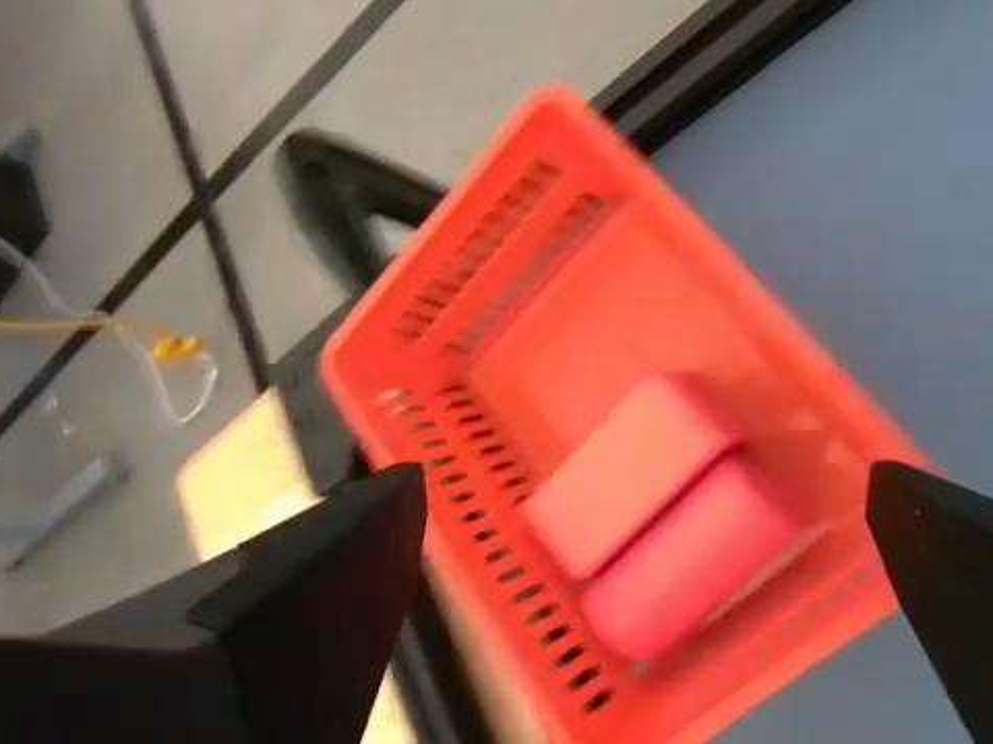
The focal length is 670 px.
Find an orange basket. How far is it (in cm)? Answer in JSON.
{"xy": [567, 288], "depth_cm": 23.3}
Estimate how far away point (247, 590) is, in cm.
6.5
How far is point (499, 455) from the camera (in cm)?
23.0
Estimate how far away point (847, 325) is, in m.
0.195
